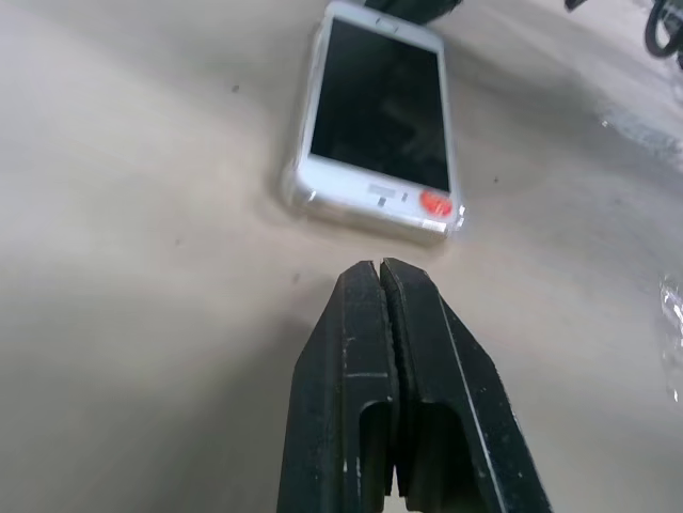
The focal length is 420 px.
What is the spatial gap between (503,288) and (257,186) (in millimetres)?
82

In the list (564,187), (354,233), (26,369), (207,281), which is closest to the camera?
(26,369)

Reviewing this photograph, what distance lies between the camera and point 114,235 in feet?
0.336

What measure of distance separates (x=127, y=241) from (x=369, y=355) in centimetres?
7.2

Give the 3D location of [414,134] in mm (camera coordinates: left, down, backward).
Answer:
(-26, -44, -150)

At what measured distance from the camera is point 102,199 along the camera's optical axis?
0.107 meters

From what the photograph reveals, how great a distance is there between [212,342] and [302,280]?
1.11 inches

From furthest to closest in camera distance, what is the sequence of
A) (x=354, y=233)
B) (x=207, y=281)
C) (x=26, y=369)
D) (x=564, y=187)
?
(x=564, y=187) → (x=354, y=233) → (x=207, y=281) → (x=26, y=369)

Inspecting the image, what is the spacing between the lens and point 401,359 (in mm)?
63

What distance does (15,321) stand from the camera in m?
0.086

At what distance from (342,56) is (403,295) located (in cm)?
12.3

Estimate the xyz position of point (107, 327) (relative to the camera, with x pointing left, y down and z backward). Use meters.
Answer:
(0.051, 0.015, -0.090)

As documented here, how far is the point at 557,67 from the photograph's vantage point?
9.59 inches

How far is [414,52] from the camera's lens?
181mm

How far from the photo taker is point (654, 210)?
0.616ft

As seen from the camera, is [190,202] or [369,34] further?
[369,34]

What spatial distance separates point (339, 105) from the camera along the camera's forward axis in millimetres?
146

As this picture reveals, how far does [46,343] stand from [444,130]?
139 millimetres

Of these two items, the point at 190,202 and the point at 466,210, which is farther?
the point at 466,210

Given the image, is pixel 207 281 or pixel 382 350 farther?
pixel 207 281

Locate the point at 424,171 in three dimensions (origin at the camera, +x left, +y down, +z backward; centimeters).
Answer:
(-2.8, -2.9, -14.0)

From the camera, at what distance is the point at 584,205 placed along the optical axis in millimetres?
173

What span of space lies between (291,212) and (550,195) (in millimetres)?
110
